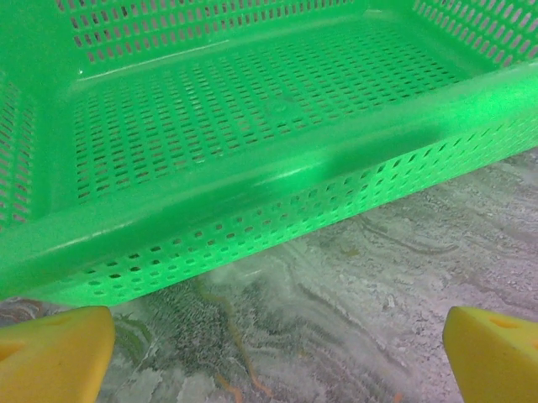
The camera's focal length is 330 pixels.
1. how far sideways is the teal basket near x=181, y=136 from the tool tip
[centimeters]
left: 6.3 cm
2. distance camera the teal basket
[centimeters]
21.8 cm
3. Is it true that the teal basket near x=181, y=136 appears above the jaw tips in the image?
yes
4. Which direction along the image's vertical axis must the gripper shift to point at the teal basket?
up
